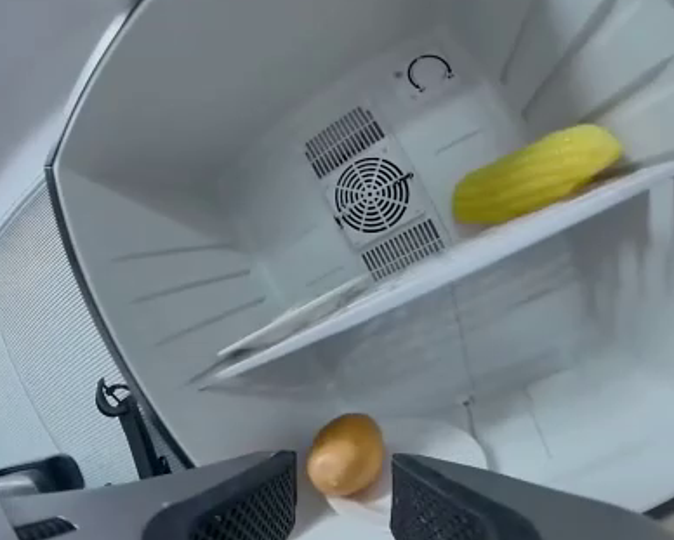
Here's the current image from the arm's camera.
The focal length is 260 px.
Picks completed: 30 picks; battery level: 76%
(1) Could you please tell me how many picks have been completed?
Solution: 30 picks
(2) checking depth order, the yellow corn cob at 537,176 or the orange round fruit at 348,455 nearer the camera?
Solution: The yellow corn cob
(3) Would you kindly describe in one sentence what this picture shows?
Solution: A gripper reaches into a white, fridge-like compartment with a round vent at the back, a yellow corn-like object on a shelf and an orange-brown rounded object below.
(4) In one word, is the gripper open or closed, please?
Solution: Open
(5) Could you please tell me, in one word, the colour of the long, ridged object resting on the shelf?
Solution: Yellow
